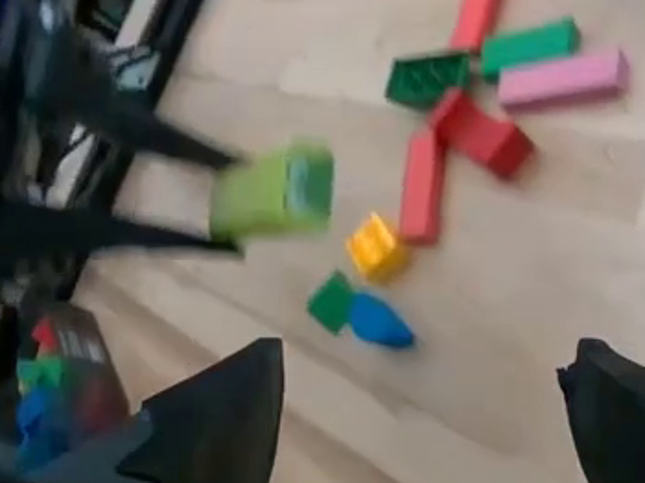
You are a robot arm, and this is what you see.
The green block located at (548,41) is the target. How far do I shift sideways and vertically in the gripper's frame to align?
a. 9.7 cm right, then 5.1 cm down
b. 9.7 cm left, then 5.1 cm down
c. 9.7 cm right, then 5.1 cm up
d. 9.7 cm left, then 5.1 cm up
c. 9.7 cm right, then 5.1 cm up
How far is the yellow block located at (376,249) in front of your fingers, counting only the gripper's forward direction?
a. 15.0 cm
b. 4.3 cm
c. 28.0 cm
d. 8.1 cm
c. 28.0 cm
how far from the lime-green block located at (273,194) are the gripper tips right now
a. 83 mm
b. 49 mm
a. 83 mm
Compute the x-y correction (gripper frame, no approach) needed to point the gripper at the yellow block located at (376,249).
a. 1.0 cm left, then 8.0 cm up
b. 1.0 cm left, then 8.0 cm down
b. 1.0 cm left, then 8.0 cm down
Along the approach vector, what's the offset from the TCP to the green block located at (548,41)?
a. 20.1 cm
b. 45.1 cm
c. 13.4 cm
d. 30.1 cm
d. 30.1 cm
